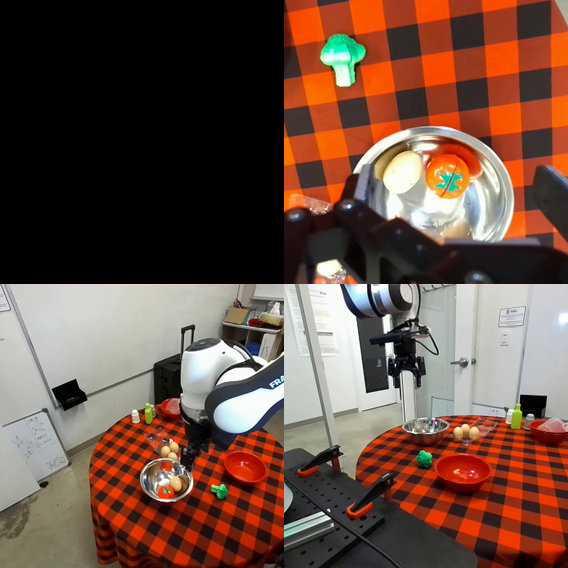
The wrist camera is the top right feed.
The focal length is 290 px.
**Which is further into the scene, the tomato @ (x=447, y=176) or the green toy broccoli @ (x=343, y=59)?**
The tomato.

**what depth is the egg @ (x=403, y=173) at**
Roughly 37.8 cm.

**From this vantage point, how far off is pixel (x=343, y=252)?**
Roughly 11.3 cm.

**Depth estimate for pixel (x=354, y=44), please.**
Roughly 33.8 cm.

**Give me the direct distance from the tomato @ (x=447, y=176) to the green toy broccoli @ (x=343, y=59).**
Roughly 19.0 cm.

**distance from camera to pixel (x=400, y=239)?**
Roughly 8.9 cm.

